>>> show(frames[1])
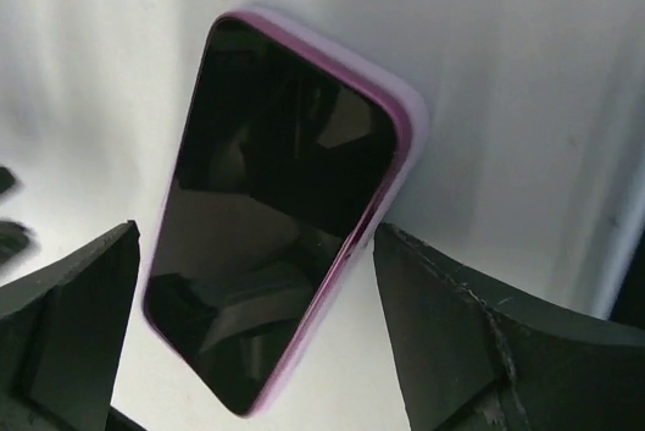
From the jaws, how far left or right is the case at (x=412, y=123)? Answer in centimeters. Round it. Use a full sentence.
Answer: Laterally, the case at (x=412, y=123) lies away from the gripper tips by 4 cm right.
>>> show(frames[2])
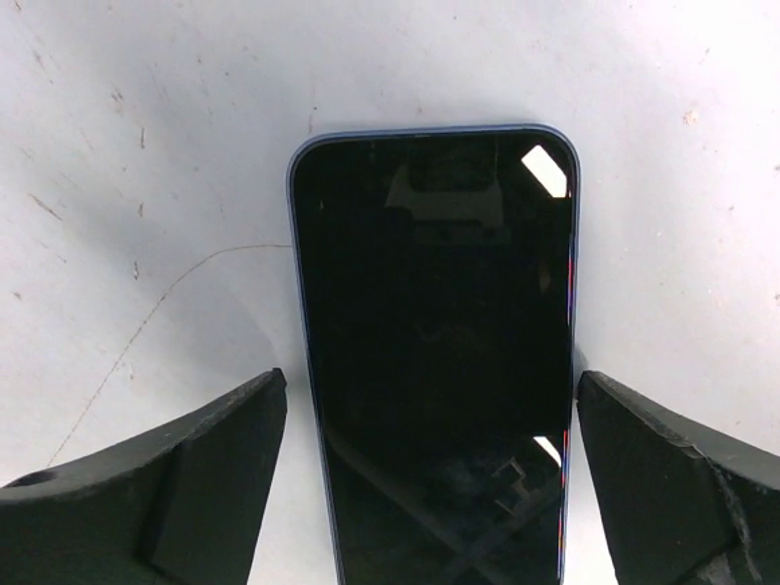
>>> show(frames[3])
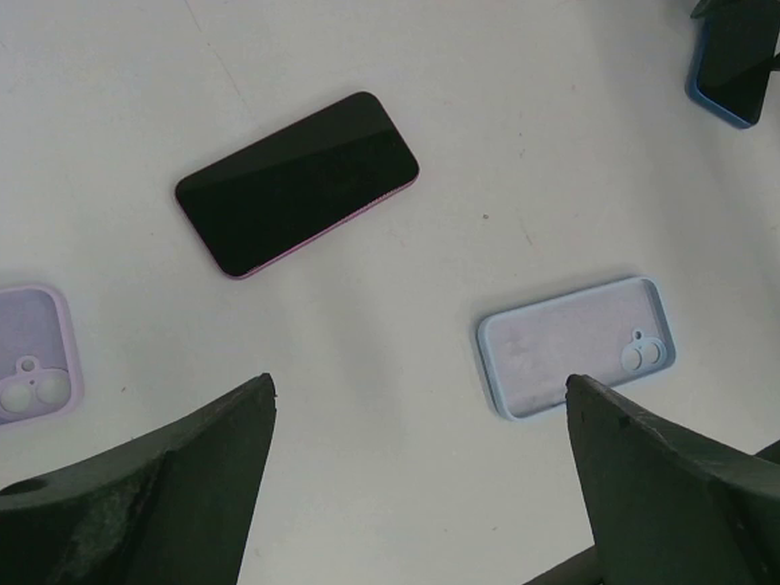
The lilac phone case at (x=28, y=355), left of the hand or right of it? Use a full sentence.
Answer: For alignment with the lilac phone case at (x=28, y=355), the direction of travel is left.
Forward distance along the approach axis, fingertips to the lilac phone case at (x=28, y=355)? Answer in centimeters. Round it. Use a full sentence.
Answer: Looking down the gripper's axis, the fingertips are behind the lilac phone case at (x=28, y=355) by 9 cm.
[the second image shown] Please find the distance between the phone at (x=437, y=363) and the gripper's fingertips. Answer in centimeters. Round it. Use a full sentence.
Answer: Distance from the claw tips to the phone at (x=437, y=363) is estimated at 1 cm.
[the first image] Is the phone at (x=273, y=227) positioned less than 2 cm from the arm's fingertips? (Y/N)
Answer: Y
